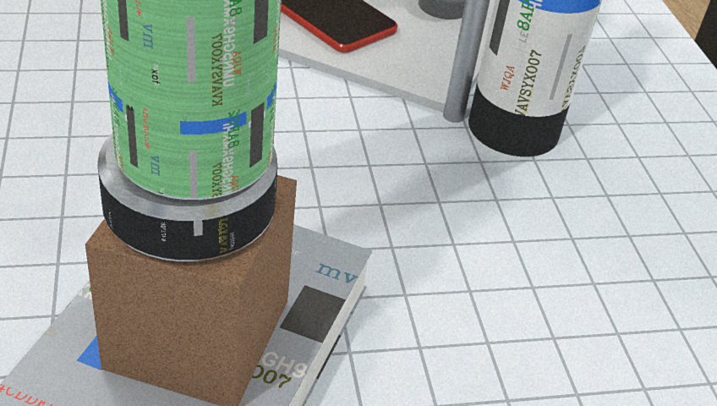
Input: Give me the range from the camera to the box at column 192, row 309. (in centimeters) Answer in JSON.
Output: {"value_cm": 45.1}
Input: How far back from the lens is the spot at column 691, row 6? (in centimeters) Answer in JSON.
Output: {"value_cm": 250.3}
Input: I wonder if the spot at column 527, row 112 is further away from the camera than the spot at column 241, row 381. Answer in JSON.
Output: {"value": true}
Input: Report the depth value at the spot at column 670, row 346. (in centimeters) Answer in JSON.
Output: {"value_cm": 60.8}
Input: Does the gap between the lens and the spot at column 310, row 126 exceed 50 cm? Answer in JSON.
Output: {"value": true}
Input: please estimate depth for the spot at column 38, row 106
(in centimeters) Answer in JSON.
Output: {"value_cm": 72.7}
